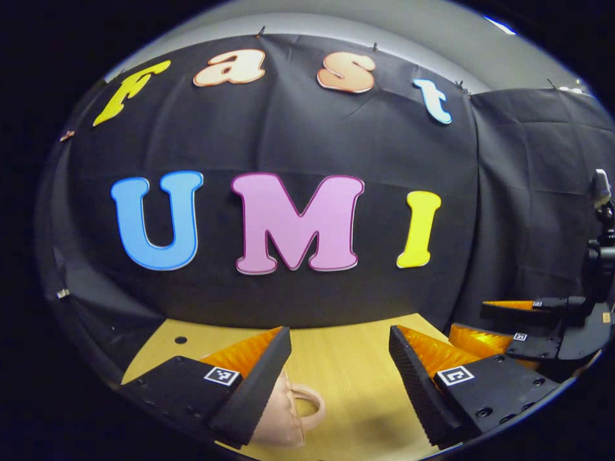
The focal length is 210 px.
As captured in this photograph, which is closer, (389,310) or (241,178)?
(241,178)

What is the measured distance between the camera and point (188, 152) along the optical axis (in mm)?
431

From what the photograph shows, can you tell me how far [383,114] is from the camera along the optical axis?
0.477 m

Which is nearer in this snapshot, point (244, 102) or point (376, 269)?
point (244, 102)

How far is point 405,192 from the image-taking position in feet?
1.791

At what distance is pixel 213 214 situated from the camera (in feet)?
1.611

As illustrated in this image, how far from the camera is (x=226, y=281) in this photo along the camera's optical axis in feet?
1.803

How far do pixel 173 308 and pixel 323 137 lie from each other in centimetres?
76.3

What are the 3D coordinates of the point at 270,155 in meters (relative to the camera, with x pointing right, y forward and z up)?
(-0.098, 0.471, 0.207)

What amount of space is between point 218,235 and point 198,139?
0.968 feet

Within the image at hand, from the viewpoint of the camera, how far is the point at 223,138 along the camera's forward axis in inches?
17.28

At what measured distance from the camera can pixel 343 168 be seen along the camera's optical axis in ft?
1.659

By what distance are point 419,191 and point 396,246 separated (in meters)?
0.209

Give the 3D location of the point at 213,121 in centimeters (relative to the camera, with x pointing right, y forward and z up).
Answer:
(-25.7, 42.1, 31.5)

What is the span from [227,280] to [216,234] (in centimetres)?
15.4

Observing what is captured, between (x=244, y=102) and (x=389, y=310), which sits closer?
(x=244, y=102)

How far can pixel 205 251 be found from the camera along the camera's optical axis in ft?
1.691
